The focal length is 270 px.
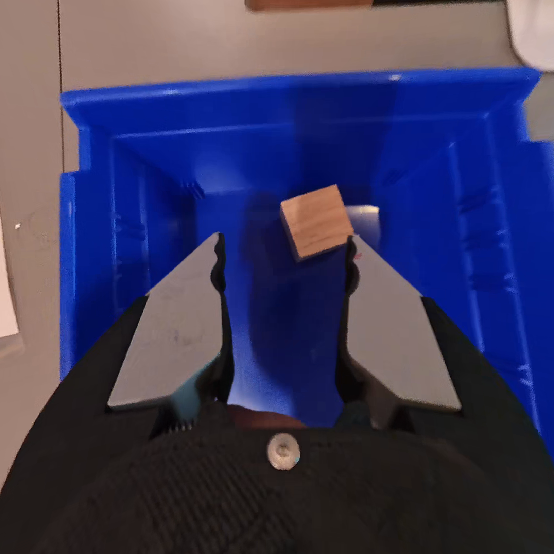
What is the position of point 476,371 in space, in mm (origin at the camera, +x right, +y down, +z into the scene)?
(50, 23, 68)

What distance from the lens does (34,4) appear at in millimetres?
216

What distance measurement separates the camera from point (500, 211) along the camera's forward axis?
0.14m

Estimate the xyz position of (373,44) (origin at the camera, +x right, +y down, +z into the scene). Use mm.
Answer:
(83, -201, 219)

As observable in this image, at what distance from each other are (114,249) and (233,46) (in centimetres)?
20.3

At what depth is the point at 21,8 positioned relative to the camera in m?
0.22

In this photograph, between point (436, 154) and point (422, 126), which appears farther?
point (436, 154)

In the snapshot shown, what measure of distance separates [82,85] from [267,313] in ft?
0.77

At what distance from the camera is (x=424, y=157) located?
7.02 inches

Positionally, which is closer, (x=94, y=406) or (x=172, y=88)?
(x=94, y=406)

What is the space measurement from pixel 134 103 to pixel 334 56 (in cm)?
18.8

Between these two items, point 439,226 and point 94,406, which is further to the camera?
point 439,226

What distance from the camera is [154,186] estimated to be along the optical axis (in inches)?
6.84

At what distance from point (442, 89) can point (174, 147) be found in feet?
0.46

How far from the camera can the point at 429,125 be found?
0.15 meters

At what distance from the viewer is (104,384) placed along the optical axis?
0.07 metres

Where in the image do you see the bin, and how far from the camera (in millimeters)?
(313,103), 125 millimeters

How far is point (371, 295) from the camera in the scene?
0.09 m
